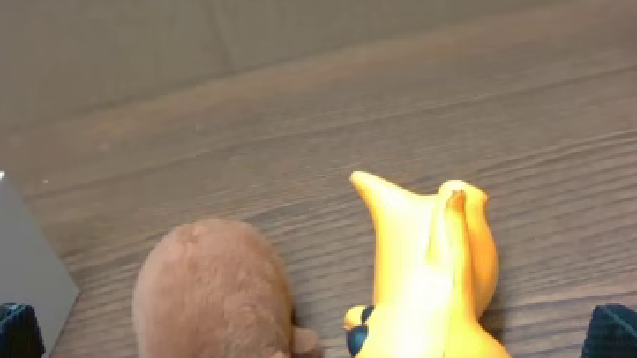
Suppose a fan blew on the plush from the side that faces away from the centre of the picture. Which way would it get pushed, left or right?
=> Right.
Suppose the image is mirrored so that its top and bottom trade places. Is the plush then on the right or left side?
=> Left.
